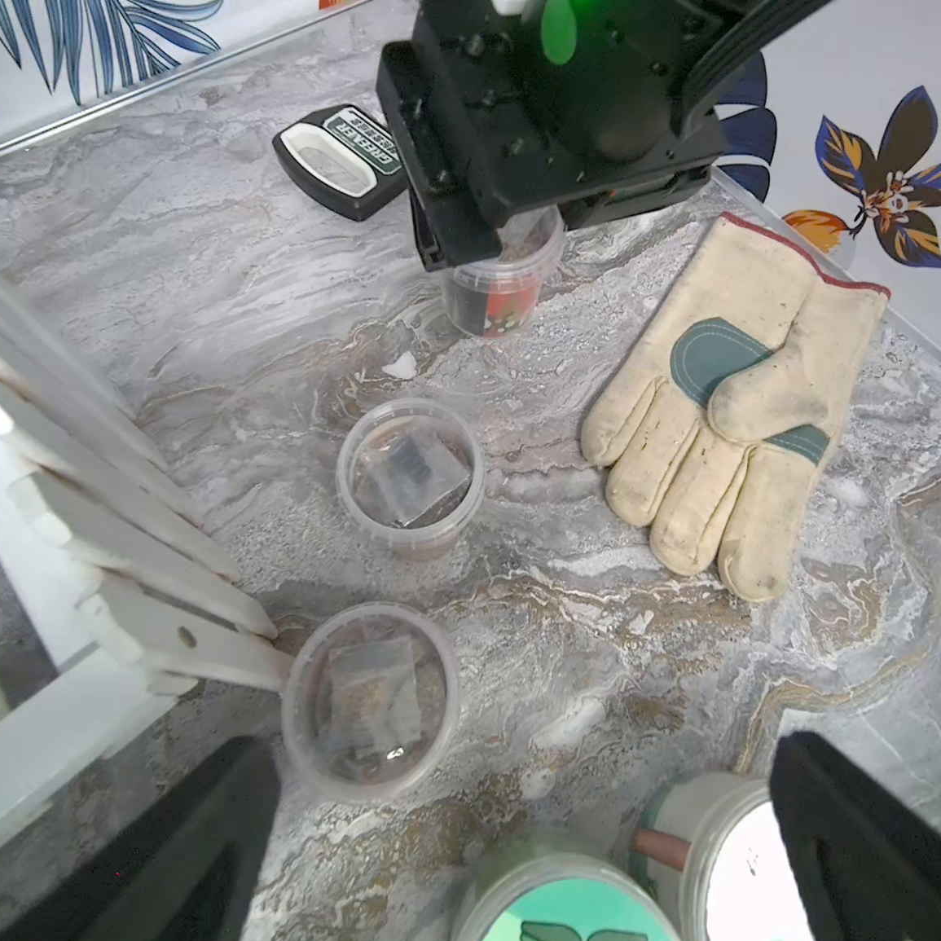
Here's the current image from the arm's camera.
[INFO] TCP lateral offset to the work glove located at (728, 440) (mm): right 123
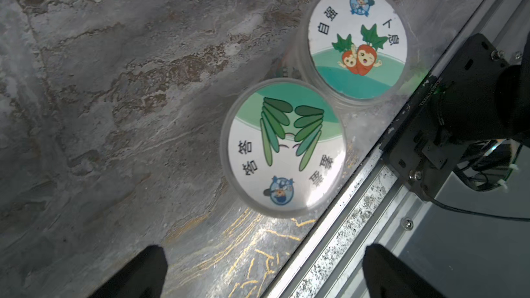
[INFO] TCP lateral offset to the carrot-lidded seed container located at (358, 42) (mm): right 64
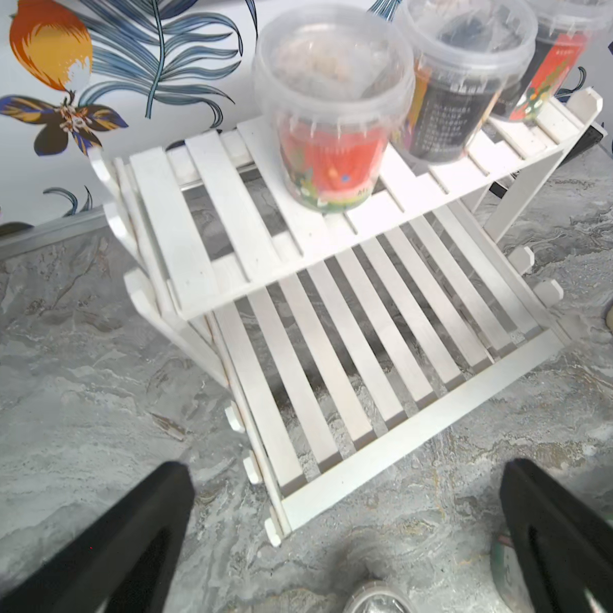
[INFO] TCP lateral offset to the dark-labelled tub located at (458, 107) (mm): right 55
